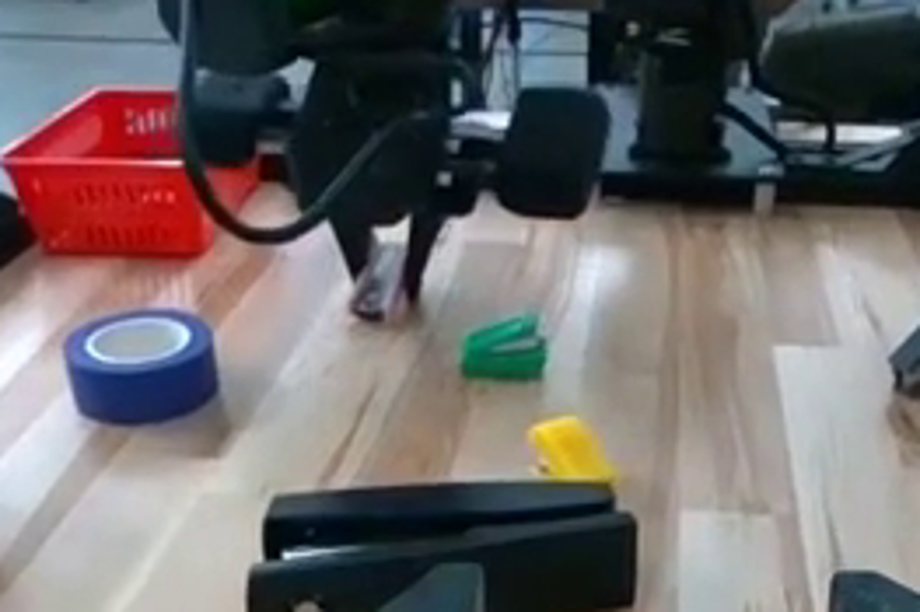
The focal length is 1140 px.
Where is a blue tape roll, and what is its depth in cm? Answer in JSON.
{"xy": [141, 351], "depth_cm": 47.6}
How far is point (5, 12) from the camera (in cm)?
455.7
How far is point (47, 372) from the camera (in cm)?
51.1
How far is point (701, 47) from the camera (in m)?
0.683
